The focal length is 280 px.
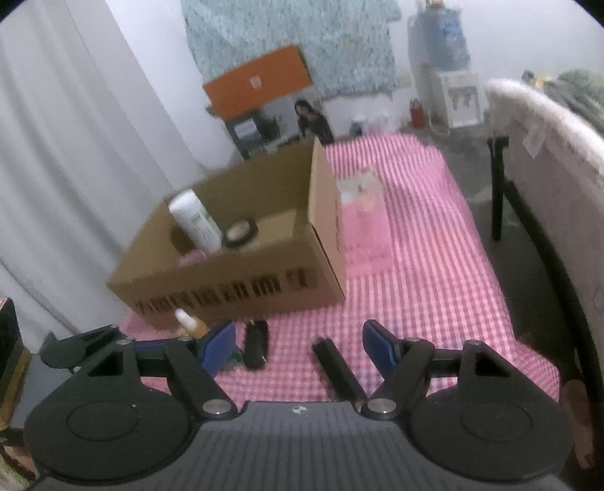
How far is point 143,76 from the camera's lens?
1.054 meters

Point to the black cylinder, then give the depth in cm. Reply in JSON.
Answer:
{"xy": [338, 368], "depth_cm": 23.6}

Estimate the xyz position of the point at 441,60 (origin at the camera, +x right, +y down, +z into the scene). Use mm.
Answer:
(783, -1112, 1149)

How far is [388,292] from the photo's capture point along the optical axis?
29.2cm

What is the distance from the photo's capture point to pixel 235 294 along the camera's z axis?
29.5cm

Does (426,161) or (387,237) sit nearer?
(387,237)

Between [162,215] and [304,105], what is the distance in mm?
883

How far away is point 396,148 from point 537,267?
630mm

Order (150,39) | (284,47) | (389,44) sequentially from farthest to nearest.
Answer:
1. (389,44)
2. (150,39)
3. (284,47)

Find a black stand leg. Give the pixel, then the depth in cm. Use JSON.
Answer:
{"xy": [498, 189], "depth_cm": 65.1}

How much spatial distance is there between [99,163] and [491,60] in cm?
231.6

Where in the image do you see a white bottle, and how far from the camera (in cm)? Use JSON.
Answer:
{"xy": [196, 221], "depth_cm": 43.0}

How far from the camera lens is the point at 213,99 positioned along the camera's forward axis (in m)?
1.030

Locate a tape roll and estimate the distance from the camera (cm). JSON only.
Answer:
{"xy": [240, 230], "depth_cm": 47.0}

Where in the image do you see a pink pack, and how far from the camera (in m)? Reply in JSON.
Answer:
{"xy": [364, 223], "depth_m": 0.385}

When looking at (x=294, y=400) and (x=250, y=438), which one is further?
(x=294, y=400)

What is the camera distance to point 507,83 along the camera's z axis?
419 millimetres

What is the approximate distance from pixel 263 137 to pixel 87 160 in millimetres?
882

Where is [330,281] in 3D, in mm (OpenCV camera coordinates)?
(27, 23, 272)

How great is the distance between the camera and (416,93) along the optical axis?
1.468m

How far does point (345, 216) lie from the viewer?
1.353 ft

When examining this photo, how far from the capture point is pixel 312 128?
1.156 metres

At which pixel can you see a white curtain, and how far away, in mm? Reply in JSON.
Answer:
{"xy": [76, 151], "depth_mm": 929}
